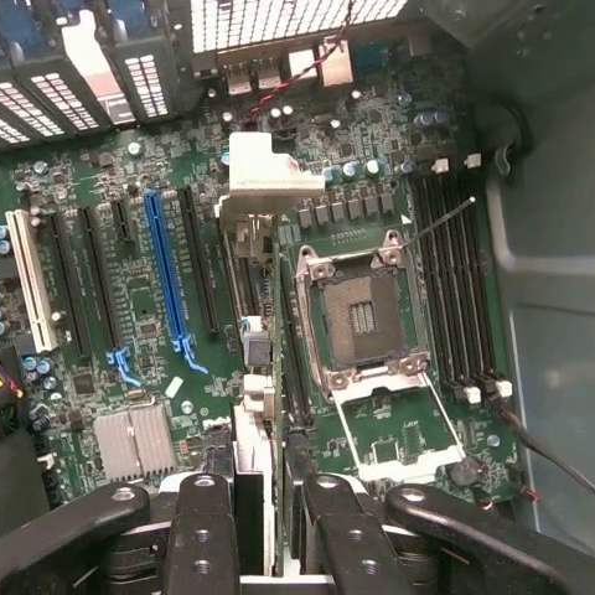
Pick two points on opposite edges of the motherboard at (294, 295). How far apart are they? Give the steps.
True size: about 31.5 cm
Edge pixels: (0, 343), (489, 264)
Apparent size = sqrt((489 - 0)^2 + (343 - 264)^2) = 495 px
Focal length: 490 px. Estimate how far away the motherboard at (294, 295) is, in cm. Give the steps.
Depth = focal length * true size / apparent size = 490 * 31.5 / 495 = 31.2 cm
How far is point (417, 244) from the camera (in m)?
0.310
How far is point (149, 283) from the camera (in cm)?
30.5
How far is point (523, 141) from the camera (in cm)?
26.7
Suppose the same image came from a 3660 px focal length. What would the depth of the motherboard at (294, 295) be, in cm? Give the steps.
Depth = focal length * true size / apparent size = 3660 * 31.5 / 495 = 232.9 cm
